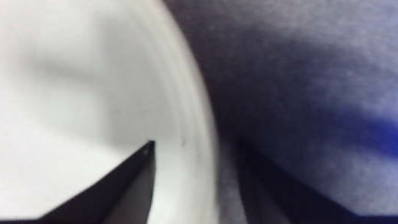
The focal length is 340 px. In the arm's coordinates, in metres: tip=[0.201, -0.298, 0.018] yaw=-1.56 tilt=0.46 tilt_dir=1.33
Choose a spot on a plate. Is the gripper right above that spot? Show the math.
Plate: at (48, 72)
Spot straight below the gripper: (200, 147)
Error right in the picture ≈ -0.070 m
Error up in the picture ≈ 0.026 m
Picture right, in the arm's axes = (cos(yaw), sin(yaw)) = (cos(-1.56), sin(-1.56)) = (0.011, -1.000)
Picture up, in the arm's axes = (-sin(yaw), cos(yaw)) = (1.000, 0.011)
Move = error right × picture right + error up × picture up = -0.070 × (0.011, -1.000) + 0.026 × (1.000, 0.011) = (0.025, 0.070) m
Target = tip + move = (0.201, -0.298) + (0.025, 0.070) = (0.226, -0.228) m
Distance to move = √(0.025² + 0.070²) = 0.074 m
Lined up (within 0.02 m)? 0.074 ≥ 0.02, so no
